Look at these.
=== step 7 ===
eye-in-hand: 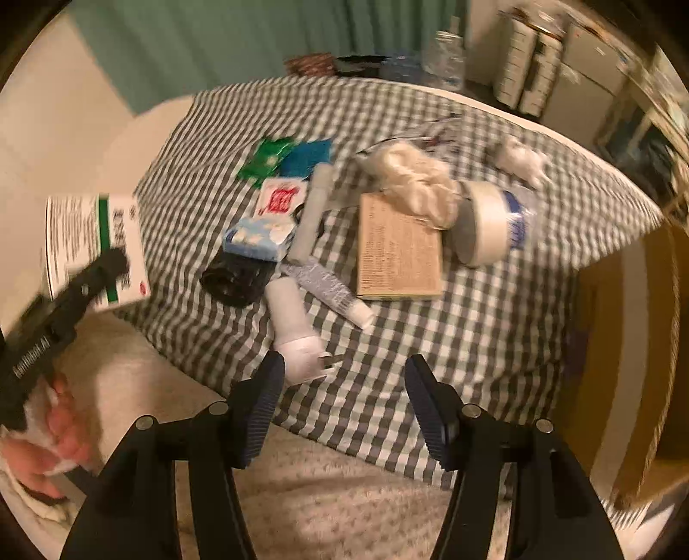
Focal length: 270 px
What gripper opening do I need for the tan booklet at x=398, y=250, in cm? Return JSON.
{"value_cm": 7.9}
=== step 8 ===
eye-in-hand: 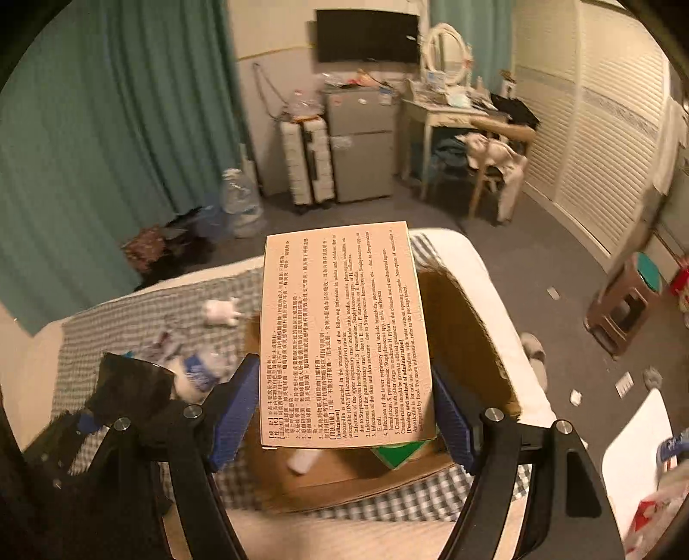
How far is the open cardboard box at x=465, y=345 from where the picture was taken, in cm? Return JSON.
{"value_cm": 32.8}
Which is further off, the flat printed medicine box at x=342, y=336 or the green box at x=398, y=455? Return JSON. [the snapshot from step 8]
{"value": "green box"}
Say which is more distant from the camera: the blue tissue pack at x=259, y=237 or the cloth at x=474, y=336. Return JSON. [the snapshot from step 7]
{"value": "blue tissue pack"}
